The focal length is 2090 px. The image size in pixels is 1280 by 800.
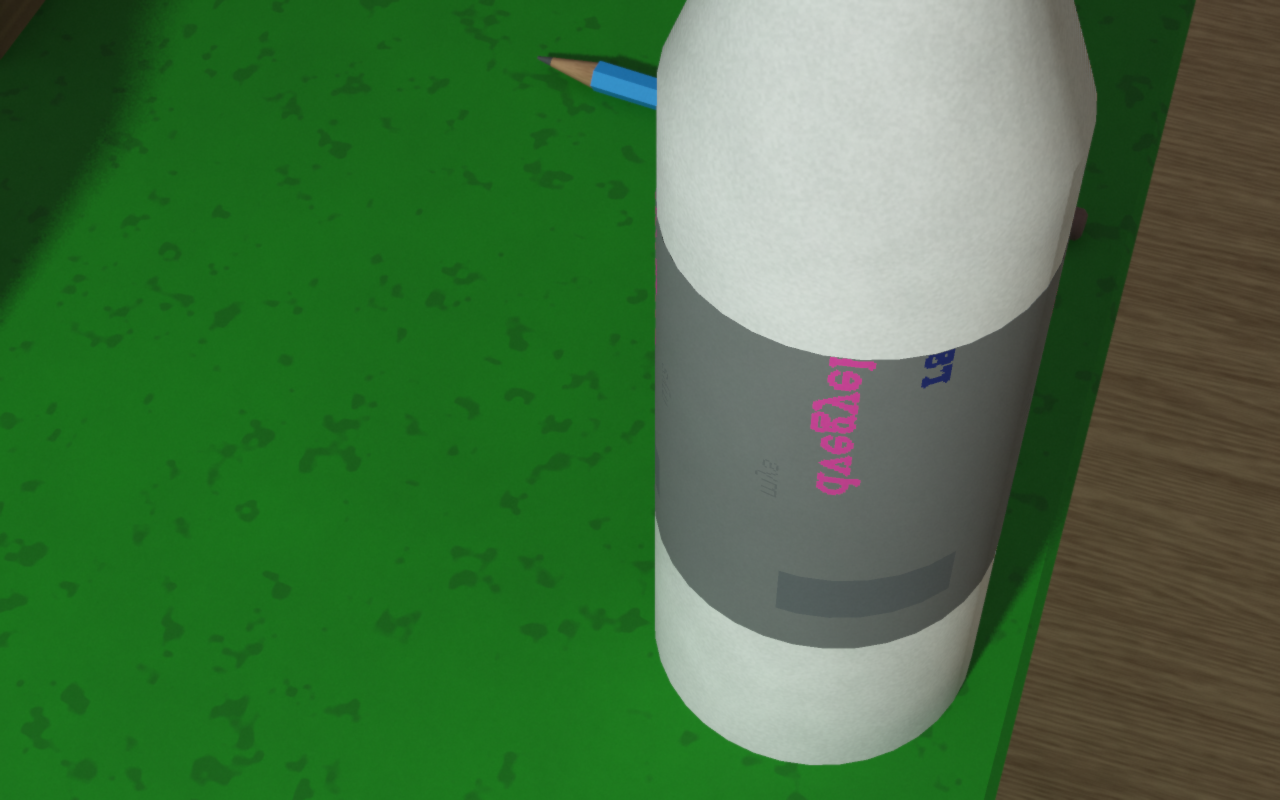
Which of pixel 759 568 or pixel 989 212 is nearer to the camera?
pixel 989 212

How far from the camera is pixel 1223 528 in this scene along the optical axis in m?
1.167

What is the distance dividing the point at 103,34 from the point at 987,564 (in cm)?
26.2

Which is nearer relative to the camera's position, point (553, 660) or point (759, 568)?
point (759, 568)

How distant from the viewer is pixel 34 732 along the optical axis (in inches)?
14.96

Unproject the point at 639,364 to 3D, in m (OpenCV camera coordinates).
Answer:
(0.000, -0.007, 0.433)

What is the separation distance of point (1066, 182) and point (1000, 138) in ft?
0.055

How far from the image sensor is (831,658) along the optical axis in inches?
13.64

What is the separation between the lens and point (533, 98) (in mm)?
482

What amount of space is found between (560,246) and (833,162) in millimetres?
196

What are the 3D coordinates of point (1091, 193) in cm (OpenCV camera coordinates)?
(10.0, -4.6, 46.3)

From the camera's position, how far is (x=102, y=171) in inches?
18.43

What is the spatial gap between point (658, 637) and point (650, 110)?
14.4cm

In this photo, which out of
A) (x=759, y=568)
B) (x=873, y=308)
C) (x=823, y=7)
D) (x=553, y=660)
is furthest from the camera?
(x=553, y=660)

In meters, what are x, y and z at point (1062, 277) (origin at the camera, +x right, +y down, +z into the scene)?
(0.091, -0.026, 0.447)

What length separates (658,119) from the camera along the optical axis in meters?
0.286

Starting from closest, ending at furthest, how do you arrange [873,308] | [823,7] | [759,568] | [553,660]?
[823,7] < [873,308] < [759,568] < [553,660]

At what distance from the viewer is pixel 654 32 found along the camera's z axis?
49.6 centimetres

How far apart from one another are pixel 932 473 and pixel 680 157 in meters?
0.065

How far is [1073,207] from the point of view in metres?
0.286

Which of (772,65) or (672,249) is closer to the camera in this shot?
(772,65)

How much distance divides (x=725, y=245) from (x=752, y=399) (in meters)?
0.029

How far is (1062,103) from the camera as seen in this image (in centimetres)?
26.9
